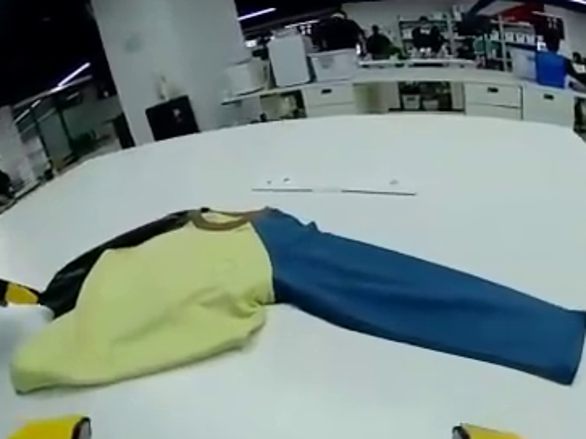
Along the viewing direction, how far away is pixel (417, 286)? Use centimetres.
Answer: About 28.9 cm from the camera.
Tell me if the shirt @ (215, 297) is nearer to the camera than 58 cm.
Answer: yes
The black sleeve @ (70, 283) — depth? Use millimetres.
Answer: 423 mm, roughly.
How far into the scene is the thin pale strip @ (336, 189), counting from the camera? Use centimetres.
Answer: That's 55.3 cm.
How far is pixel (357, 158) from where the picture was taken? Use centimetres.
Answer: It's roughly 66.9 cm from the lens.
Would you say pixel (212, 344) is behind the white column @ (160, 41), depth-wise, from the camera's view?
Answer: no
